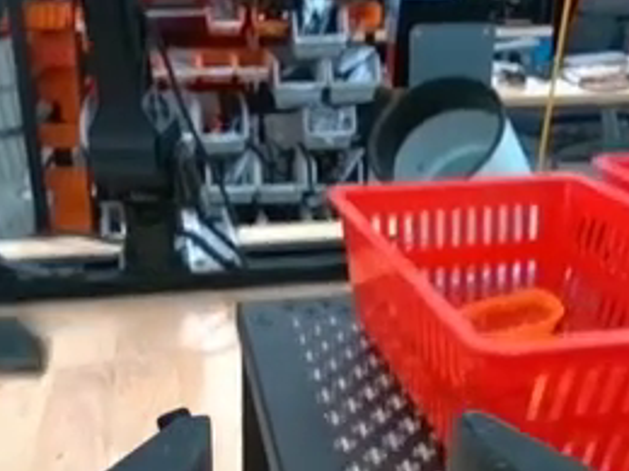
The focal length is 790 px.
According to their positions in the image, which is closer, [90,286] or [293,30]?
[90,286]

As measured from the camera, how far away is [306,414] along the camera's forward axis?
26.9 centimetres

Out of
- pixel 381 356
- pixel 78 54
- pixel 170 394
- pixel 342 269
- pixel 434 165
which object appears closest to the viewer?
pixel 381 356

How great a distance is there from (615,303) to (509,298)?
4.3cm

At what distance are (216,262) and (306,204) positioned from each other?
5.324 feet

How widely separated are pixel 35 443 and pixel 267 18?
6.232 ft

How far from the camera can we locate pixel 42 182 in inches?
105.27

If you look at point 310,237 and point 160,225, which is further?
point 310,237

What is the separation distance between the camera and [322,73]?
2.270 meters

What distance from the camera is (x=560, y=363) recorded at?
0.198 m

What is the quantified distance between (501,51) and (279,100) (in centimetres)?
127.9

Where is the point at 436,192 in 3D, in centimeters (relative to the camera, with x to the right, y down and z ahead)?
(5.0, -1.7, 33.7)

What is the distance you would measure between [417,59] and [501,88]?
0.293 metres

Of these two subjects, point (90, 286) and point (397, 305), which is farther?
point (90, 286)

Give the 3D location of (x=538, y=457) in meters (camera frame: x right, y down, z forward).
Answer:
(0.025, 0.025, 0.089)

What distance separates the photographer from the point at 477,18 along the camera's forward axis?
87.48 inches

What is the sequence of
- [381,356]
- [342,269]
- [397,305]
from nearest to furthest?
[397,305] < [381,356] < [342,269]

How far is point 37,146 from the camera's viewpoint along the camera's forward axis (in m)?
2.626

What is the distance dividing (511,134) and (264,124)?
1.797 meters

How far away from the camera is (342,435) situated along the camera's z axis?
256 mm

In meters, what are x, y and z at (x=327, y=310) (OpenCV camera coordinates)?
(0.005, 0.034, 0.353)

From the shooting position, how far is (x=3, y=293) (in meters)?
0.685

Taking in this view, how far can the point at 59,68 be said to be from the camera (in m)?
2.531
